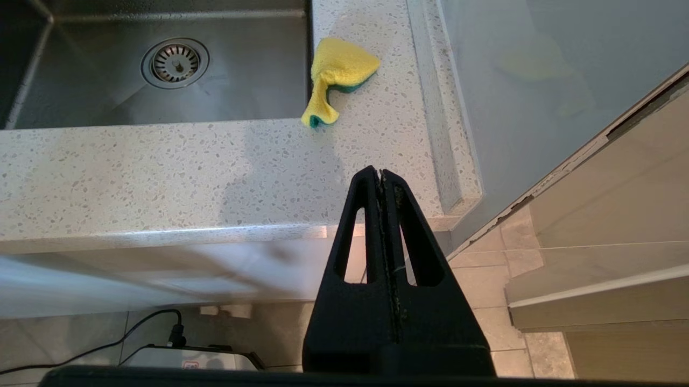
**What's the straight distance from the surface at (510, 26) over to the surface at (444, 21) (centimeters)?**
Estimated: 12.8 cm.

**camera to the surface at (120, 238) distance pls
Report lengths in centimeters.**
It's about 29.5 cm away.

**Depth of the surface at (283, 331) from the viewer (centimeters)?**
About 120.5 cm from the camera.

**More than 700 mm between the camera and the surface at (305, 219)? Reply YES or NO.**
NO

